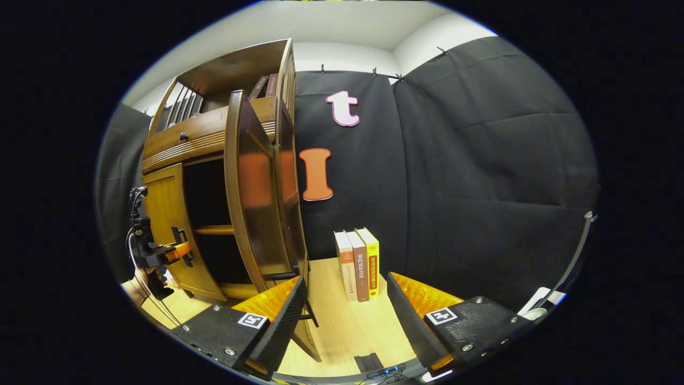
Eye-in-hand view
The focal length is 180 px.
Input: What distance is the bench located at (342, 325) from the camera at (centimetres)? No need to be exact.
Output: Somewhere near 40cm.
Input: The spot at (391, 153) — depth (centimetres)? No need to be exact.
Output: About 101cm from the camera.
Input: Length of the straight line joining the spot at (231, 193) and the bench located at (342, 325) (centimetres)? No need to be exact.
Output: Best guess: 56cm.
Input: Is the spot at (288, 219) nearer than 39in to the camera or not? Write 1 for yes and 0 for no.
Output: 1
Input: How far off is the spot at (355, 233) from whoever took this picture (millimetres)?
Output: Roughly 613mm from the viewpoint.
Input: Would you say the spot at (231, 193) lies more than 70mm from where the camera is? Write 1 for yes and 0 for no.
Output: 1
